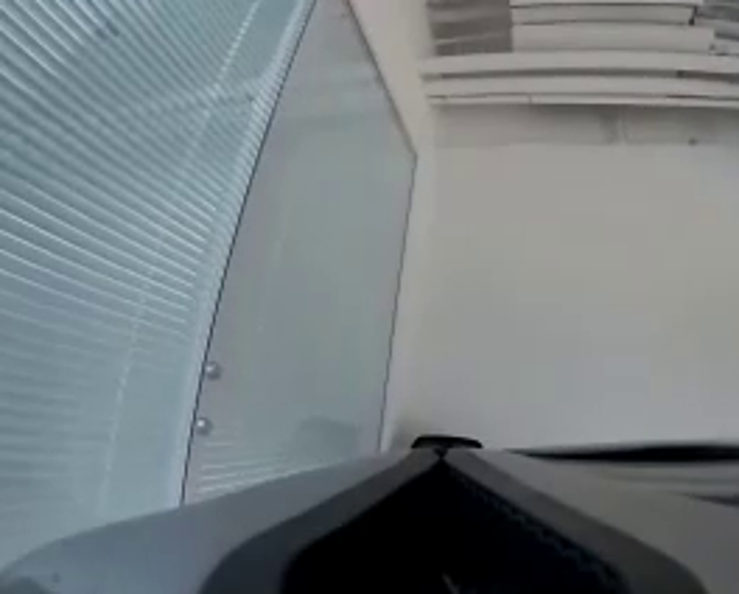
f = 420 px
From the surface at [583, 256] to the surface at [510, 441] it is 1.05 m.
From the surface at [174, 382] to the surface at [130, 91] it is 0.55 m.
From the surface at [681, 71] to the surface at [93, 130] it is 2.55 m.
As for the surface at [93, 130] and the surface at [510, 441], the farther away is the surface at [510, 441].
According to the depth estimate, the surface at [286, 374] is 1.22 m from the camera.
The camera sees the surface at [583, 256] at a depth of 2.10 m.
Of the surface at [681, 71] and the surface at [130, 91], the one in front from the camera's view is the surface at [130, 91].
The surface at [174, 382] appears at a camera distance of 0.83 m.
